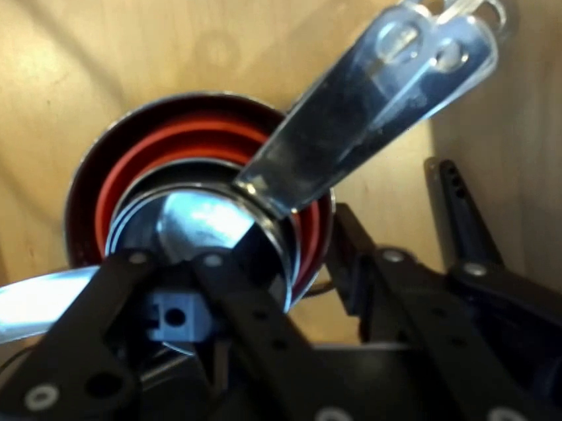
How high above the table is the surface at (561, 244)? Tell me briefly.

The surface at (561, 244) is 31 millimeters above the table.

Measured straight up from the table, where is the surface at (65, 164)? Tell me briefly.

Relative to the table, the height of the surface at (65, 164) is 0 millimeters.

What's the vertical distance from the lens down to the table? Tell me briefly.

The lens's height over the table is 201 millimeters.

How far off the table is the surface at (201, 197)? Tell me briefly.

Relative to the table, the height of the surface at (201, 197) is 72 millimeters.

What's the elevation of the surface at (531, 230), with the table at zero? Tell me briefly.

Relative to the table, the height of the surface at (531, 230) is 15 millimeters.

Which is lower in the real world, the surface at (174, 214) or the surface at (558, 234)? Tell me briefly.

The one that's lower is the surface at (558, 234).

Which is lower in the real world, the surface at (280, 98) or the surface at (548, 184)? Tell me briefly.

The one that's lower is the surface at (280, 98).

